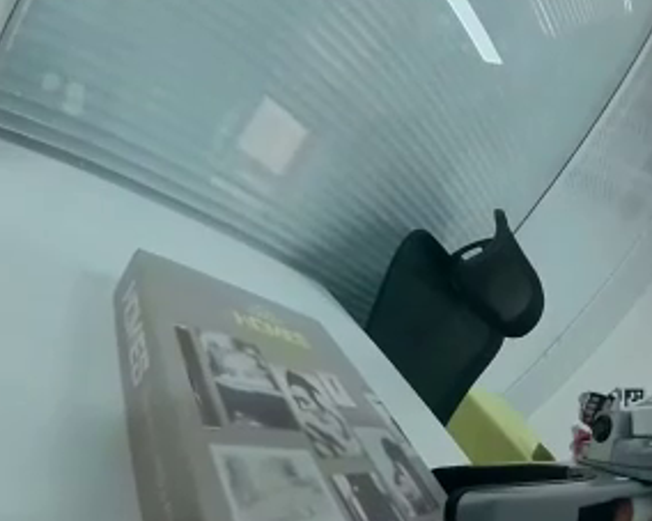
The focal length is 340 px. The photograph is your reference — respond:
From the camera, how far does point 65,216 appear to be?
245 millimetres

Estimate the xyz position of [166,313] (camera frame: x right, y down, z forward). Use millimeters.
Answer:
(-62, 18, 125)

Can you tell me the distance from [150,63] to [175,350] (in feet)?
1.420

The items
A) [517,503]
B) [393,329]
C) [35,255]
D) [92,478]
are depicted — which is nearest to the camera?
[92,478]

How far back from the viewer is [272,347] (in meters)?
0.145

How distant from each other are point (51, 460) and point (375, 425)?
0.440ft

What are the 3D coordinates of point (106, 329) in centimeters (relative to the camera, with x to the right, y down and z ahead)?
(-12.0, 3.3, 16.4)

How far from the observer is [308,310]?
1.490 feet

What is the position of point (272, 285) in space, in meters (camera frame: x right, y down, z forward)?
(-0.068, 0.031, 0.446)

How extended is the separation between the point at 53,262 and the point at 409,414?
1.265ft

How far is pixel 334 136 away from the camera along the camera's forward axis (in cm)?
57.7

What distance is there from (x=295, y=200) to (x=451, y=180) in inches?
13.91

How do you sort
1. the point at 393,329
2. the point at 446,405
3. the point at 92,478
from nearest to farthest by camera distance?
the point at 92,478 < the point at 393,329 < the point at 446,405

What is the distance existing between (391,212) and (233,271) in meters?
0.408

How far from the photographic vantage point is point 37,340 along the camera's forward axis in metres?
0.122

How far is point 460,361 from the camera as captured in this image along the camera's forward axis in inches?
30.23

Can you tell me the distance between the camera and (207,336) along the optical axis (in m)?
0.127

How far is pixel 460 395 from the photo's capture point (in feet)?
2.727

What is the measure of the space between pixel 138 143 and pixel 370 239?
1.484ft

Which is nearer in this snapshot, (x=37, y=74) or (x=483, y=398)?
(x=37, y=74)

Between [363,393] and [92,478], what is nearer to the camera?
[92,478]

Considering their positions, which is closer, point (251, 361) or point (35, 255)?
point (251, 361)

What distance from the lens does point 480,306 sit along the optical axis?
717 millimetres
